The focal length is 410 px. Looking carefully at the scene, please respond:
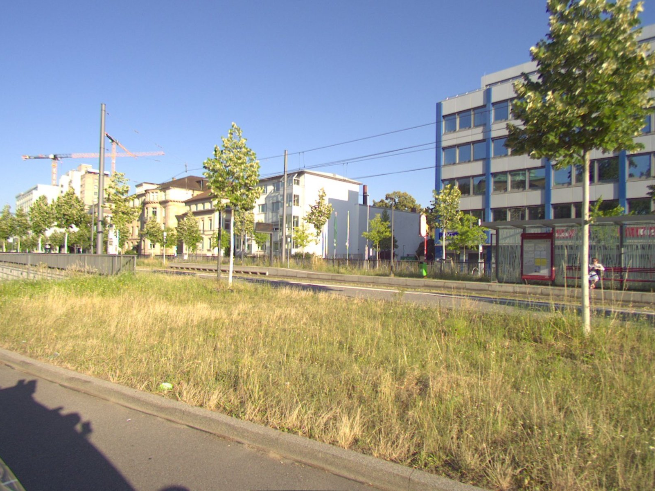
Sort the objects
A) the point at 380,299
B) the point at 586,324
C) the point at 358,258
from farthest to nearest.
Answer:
the point at 358,258 → the point at 380,299 → the point at 586,324

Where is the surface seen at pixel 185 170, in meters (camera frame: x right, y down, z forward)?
(-9.53, -4.88, 26.80)

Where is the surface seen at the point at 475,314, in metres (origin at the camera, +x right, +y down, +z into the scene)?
(2.83, 1.29, 8.11)

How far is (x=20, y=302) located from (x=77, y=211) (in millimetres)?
19478

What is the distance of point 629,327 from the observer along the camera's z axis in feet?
20.5

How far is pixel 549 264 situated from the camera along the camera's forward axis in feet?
61.1

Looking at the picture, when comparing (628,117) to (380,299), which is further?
(380,299)

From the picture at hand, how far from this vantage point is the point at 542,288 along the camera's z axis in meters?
16.8

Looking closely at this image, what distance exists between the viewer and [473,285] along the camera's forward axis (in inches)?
713

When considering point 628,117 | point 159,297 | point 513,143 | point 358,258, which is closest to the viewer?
point 628,117

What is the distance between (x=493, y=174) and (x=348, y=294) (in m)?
32.9

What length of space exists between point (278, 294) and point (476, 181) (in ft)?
116

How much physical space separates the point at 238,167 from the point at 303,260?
3896cm

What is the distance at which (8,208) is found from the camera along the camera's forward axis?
4776cm

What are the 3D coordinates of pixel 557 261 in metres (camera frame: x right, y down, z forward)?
(10.07, 0.68, 18.70)

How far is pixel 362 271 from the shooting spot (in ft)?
91.5

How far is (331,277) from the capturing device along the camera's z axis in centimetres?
2383

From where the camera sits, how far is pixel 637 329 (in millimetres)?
6388

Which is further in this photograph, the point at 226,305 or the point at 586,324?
the point at 226,305

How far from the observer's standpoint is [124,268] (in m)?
16.3

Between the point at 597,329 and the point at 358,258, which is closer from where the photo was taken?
the point at 597,329

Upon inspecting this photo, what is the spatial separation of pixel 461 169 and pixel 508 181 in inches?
191

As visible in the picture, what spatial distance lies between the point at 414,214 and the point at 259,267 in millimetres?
50121
